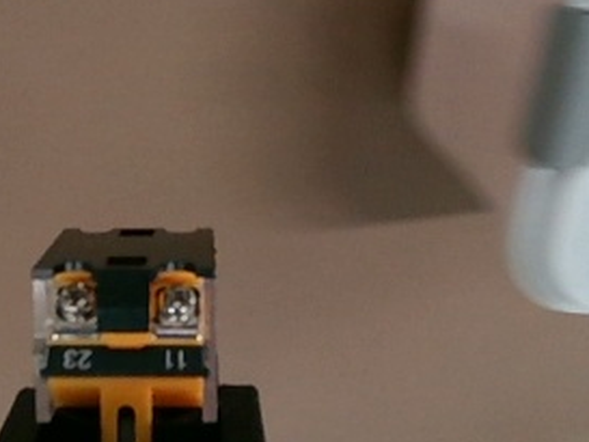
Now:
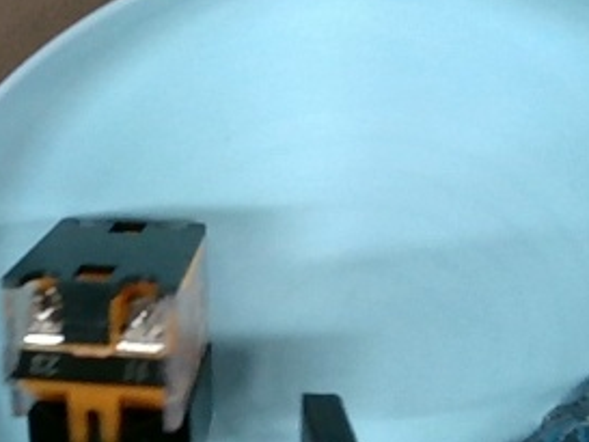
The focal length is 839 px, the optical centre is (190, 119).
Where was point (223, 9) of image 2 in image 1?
out of view
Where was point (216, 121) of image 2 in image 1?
out of view
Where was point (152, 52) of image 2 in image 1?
out of view
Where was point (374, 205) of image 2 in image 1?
out of view
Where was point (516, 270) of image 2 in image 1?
out of view
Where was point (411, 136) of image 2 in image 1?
out of view
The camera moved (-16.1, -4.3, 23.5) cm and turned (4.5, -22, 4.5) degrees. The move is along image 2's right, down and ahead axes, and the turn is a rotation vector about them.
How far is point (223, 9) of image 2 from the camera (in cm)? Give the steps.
In image 1: out of view, so can't triangulate
Depth by eye ≈ 14.4 cm
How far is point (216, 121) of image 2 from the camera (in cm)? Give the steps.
In image 1: out of view, so can't triangulate
Depth by eye ≈ 15.3 cm
